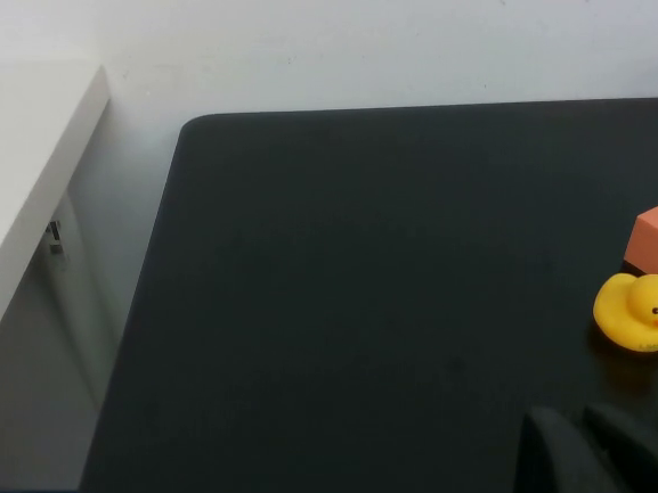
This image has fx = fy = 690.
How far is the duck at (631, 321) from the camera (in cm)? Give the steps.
Actual size ~ 5.0 cm
Edge pixels: (631, 274), (631, 350)
Apparent size = 350 - 274 = 76 px
Distance = focal length * actual size / apparent size = 690 * 5.0 / 76 = 45.4 cm
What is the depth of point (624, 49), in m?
0.678
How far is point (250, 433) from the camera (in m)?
0.390
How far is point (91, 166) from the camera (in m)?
0.772
